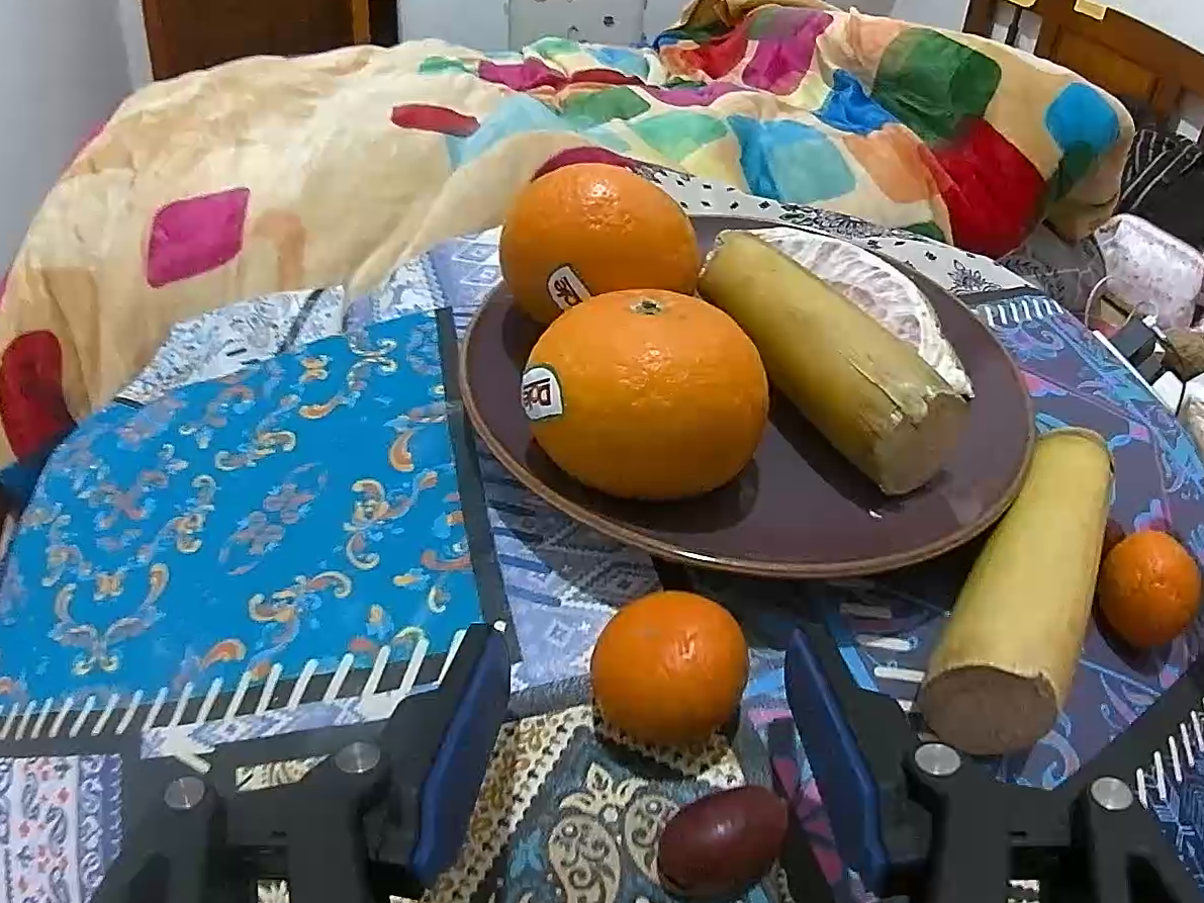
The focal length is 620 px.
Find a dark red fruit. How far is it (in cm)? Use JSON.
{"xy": [722, 840], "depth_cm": 10.2}
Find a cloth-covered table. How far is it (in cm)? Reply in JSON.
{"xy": [245, 517], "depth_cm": 16.3}
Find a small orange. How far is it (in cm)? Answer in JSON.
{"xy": [669, 668], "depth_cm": 11.7}
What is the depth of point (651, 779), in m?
0.125
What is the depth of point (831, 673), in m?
0.098
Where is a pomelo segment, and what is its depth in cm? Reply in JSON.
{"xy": [882, 294], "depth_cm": 21.2}
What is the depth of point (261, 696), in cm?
12.8
